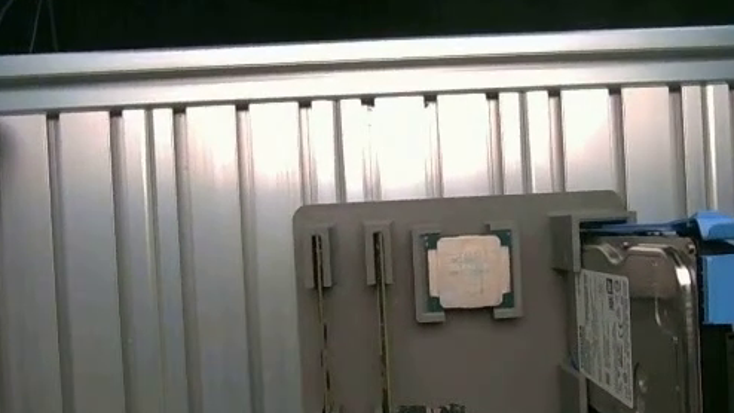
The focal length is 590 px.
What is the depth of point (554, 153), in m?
0.374
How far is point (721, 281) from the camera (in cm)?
21.7
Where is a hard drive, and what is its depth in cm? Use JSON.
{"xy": [664, 372], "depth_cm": 24.1}
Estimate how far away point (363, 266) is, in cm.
36.2
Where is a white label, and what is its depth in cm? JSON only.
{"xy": [605, 352], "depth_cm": 30.1}
